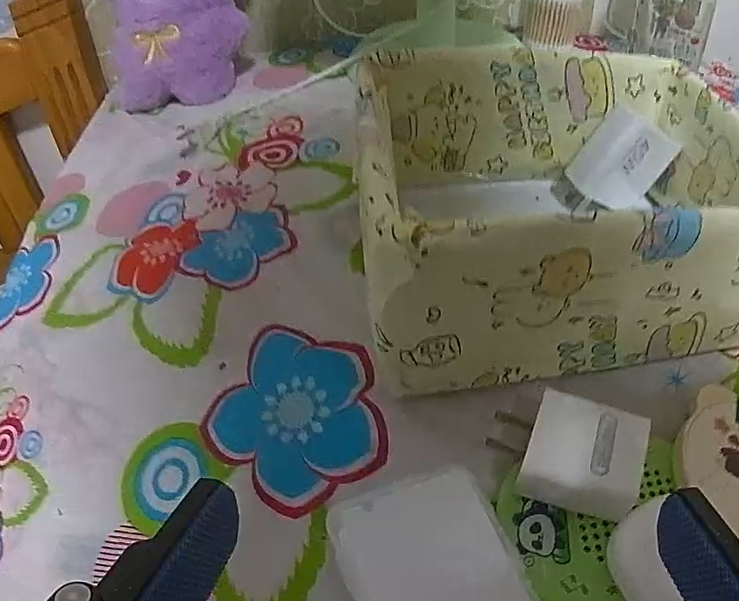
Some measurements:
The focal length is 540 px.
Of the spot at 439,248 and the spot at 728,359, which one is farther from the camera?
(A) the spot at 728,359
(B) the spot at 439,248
A
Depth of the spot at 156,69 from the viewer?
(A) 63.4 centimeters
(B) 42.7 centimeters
B
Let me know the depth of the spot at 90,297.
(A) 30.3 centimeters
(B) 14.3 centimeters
A
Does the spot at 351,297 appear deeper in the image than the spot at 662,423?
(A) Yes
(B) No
A
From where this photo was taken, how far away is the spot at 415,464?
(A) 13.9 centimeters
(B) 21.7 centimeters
B
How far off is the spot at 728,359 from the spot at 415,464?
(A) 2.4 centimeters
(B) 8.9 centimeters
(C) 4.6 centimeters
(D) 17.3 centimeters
D
